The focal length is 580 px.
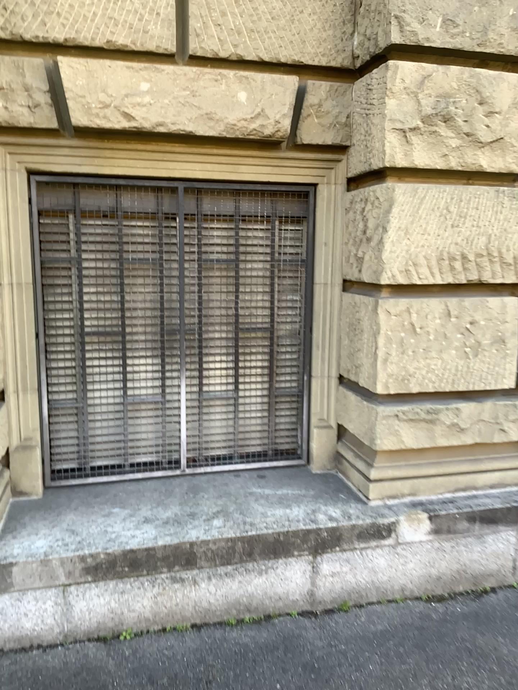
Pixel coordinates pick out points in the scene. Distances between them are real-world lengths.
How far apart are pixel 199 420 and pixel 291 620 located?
111 cm

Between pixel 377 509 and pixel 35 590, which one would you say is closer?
pixel 35 590

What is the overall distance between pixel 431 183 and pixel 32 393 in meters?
2.10

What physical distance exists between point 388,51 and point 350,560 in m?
2.30

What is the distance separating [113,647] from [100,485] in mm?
816

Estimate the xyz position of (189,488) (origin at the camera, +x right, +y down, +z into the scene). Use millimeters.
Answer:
(-348, 760, 2904)

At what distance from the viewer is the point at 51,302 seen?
2.84 m

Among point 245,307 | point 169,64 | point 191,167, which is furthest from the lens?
point 245,307

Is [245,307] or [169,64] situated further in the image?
[245,307]

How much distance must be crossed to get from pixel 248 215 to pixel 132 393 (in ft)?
3.68

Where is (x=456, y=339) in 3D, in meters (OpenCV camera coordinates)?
(0.94, 0.01, 2.72)

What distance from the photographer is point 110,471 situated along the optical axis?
3.07 metres

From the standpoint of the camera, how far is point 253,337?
3.16m

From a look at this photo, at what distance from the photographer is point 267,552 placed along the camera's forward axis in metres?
2.54

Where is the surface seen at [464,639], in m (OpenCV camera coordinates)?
(0.88, 1.28, 2.45)

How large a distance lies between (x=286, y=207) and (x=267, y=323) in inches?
24.9

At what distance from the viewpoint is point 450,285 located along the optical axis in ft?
8.81

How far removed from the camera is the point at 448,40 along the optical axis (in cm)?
259

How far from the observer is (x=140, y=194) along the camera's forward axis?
2855 mm

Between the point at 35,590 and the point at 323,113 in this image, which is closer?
the point at 35,590

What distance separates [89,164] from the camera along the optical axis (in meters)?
2.64

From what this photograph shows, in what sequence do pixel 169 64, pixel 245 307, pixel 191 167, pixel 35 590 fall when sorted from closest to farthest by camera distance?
pixel 35 590
pixel 169 64
pixel 191 167
pixel 245 307

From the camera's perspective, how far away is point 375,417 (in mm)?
2691
